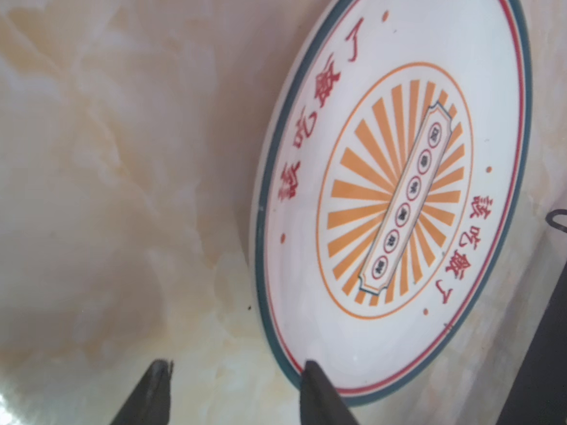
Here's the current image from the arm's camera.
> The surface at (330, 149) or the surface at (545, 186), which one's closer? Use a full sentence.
Between the surface at (545, 186) and the surface at (330, 149), the one closer to the camera is the surface at (330, 149).
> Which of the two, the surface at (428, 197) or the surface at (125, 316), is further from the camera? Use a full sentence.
Of the surface at (428, 197) and the surface at (125, 316), the more remote from the camera is the surface at (428, 197).
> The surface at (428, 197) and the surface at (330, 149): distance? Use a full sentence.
A straight line from the surface at (428, 197) to the surface at (330, 149) would be 7.7 centimetres long.
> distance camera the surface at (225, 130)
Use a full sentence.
The surface at (225, 130) has a depth from the camera of 9.8 centimetres.
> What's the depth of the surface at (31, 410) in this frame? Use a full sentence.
The surface at (31, 410) is at a depth of 8.3 centimetres.
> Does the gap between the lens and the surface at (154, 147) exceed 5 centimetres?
yes
